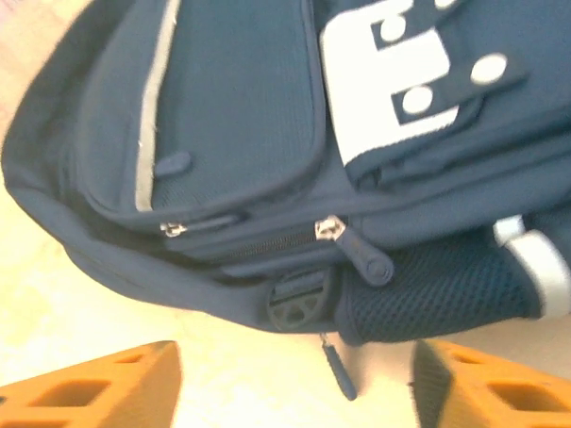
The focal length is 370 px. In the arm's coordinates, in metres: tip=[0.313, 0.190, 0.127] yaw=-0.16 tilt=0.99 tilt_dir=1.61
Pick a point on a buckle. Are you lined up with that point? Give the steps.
Buckle: at (300, 300)
Spot straight below the gripper: (363, 390)
Offset right in the picture ≈ -0.016 m
Offset up in the picture ≈ 0.032 m
Picture right, in the arm's axes = (cos(yaw), sin(yaw)) = (cos(-0.16), sin(-0.16)) = (0.987, -0.159)
Picture up, in the arm's axes = (-sin(yaw), cos(yaw)) = (0.159, 0.987)
Move = offset right * picture right + offset up * picture up = -0.016 * (0.987, -0.159) + 0.032 * (0.159, 0.987) = (-0.011, 0.034) m
Goal = tip + move = (0.313, 0.190) + (-0.011, 0.034) = (0.302, 0.224) m
Length of the move = sqrt((-0.011)^2 + 0.034^2) = 0.036 m
Lined up (within 0.02 m)? 0.036 >= 0.02, so no
